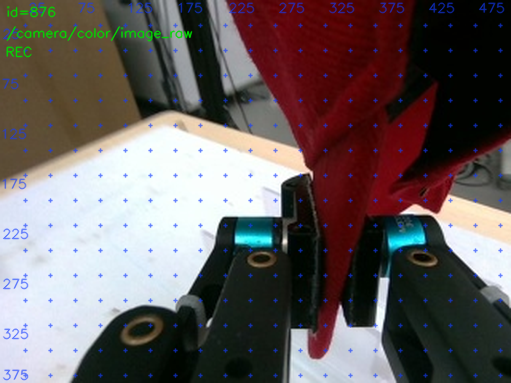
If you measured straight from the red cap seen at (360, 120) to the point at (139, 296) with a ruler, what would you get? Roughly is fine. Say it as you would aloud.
twenty-eight centimetres
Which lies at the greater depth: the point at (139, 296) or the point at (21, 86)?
the point at (21, 86)
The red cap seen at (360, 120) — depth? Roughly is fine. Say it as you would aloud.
six centimetres
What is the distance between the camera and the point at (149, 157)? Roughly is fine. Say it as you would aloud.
fifty-one centimetres
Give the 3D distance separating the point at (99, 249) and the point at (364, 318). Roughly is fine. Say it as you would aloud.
thirty-three centimetres
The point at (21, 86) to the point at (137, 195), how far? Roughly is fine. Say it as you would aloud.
one hundred fifty centimetres
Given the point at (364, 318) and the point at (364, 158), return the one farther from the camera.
the point at (364, 318)
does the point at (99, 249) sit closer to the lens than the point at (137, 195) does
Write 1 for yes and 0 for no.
1
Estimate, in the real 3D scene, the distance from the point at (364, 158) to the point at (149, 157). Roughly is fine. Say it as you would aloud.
forty-eight centimetres
